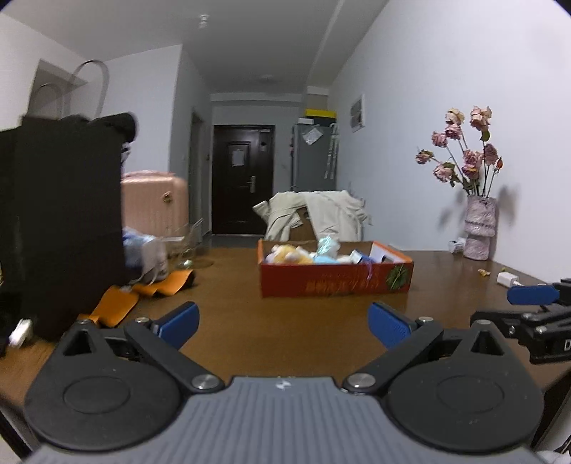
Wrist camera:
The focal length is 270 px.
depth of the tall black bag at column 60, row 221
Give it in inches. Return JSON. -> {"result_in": 11.6}
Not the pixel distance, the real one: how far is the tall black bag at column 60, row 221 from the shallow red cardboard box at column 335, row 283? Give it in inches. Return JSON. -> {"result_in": 19.6}
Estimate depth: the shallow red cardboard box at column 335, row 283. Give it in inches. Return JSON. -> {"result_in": 20.1}
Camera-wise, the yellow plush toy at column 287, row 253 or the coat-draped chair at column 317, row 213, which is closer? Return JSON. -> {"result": "yellow plush toy"}
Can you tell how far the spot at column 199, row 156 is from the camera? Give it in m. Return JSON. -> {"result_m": 4.136}
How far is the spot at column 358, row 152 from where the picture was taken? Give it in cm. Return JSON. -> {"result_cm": 245.0}
